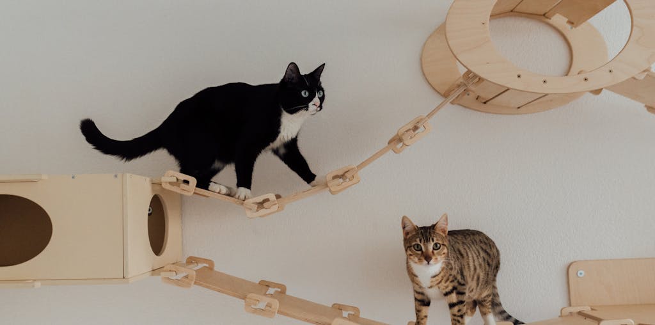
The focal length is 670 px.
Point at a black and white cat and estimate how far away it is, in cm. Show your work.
Pixel: (229, 129)
Edge pixels: (100, 151), (322, 107)
Span in pixels = √((322 - 100)² + (151 - 107)²) = 226 px
True span ≈ 61.9 cm
Depth = focal length × true span / span in pixels = 670 × 61.9 / 226 = 183.5 cm
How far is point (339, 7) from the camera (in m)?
2.079
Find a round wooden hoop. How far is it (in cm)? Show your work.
Pixel: (450, 73)
Edge pixels: (425, 75), (606, 55)
Span in pixels = √((606 - 425)² + (75 - 55)²) = 182 px
True span ≈ 54.6 cm
Depth = focal length × true span / span in pixels = 670 × 54.6 / 182 = 201.0 cm
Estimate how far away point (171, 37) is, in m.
2.085
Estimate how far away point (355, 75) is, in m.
2.061
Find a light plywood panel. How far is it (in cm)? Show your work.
Pixel: (141, 230)
Edge pixels: (146, 178), (151, 269)
Span in pixels = √((151 - 146)² + (269 - 178)²) = 91 px
True span ≈ 23.8 cm
Depth = focal length × true span / span in pixels = 670 × 23.8 / 91 = 175.2 cm
